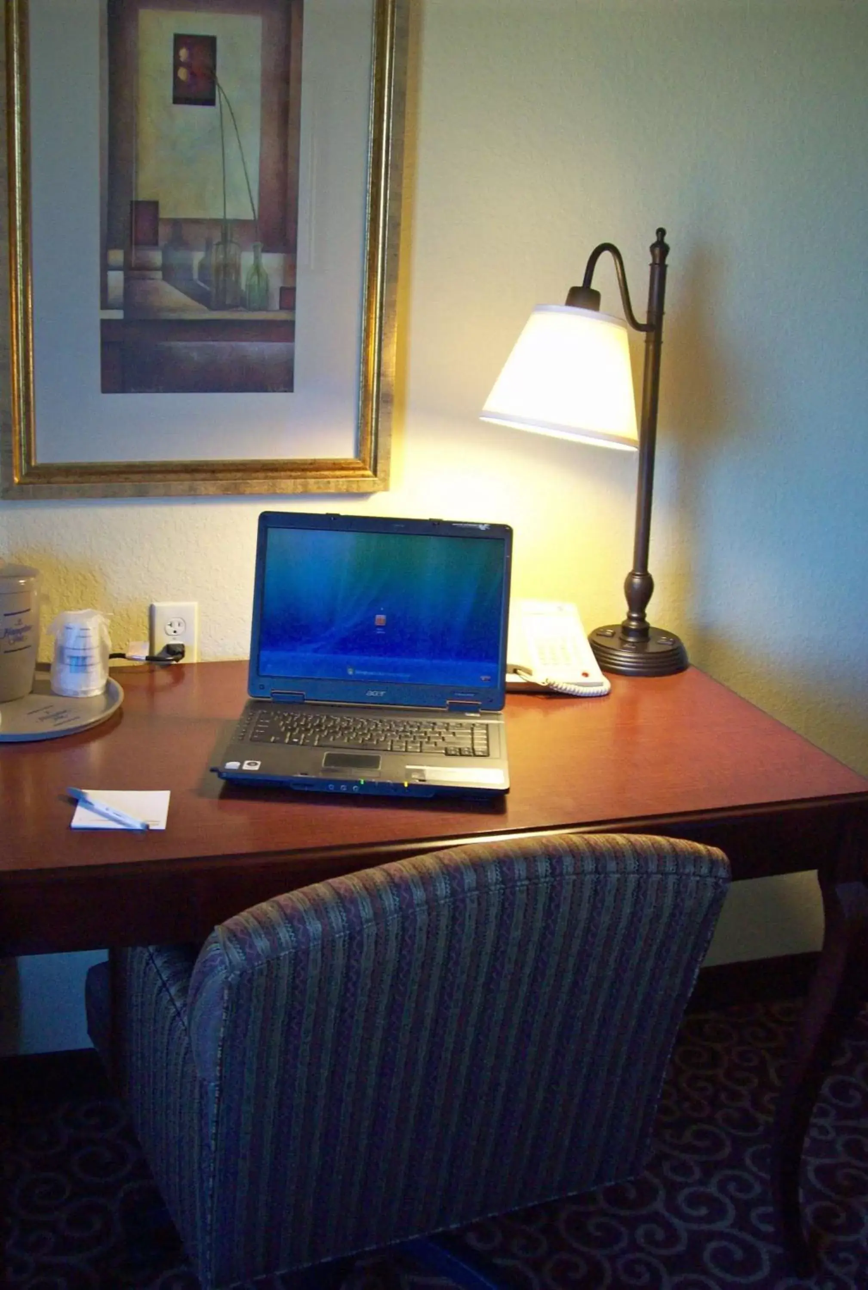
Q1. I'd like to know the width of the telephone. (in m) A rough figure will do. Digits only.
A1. 0.2

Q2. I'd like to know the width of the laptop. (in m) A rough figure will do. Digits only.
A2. 0.4

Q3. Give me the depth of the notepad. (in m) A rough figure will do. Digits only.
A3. 2.6

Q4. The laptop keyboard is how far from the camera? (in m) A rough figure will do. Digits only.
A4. 2.8

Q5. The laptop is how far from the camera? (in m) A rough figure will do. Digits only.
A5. 2.9

